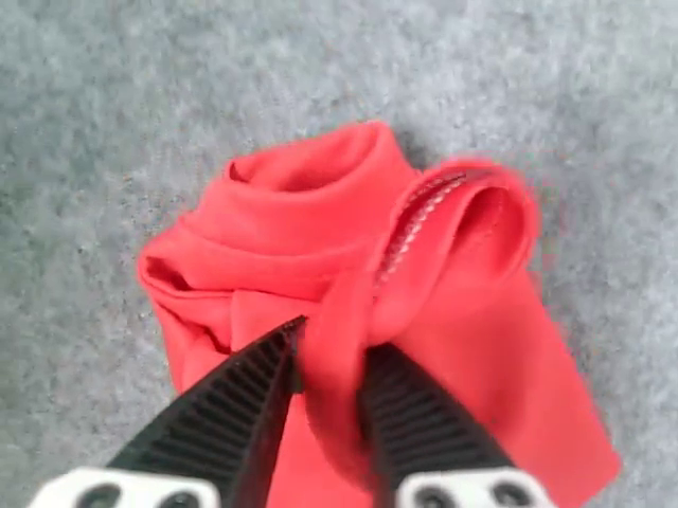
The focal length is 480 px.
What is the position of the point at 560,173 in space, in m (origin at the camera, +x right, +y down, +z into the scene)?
(0.071, -0.027, 0.161)

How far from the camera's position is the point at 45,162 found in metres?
0.145

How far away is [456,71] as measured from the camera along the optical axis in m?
0.149

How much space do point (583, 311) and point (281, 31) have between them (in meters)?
0.141

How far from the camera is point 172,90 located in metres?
0.142

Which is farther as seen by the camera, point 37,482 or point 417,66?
point 37,482

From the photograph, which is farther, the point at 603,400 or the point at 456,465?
the point at 603,400

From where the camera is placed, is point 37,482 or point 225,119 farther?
point 37,482

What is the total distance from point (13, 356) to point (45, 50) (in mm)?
99

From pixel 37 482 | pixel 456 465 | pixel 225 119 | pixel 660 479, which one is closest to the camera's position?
pixel 456 465

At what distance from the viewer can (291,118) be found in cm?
14.7

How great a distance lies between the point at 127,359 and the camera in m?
0.165

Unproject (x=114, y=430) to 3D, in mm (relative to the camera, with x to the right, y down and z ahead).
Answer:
(-84, 63, 172)

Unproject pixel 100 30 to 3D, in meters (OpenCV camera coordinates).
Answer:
(-0.071, -0.064, 0.136)

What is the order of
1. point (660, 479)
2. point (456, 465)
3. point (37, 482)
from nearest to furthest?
point (456, 465) → point (37, 482) → point (660, 479)

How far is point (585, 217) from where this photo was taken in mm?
166

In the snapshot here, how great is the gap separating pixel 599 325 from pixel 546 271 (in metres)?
0.032

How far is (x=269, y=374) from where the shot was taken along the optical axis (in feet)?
0.356

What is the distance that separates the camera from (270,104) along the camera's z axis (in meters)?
0.146

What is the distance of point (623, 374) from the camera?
0.607 feet

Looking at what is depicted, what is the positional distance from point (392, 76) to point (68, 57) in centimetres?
9.5

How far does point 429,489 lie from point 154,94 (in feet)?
0.423
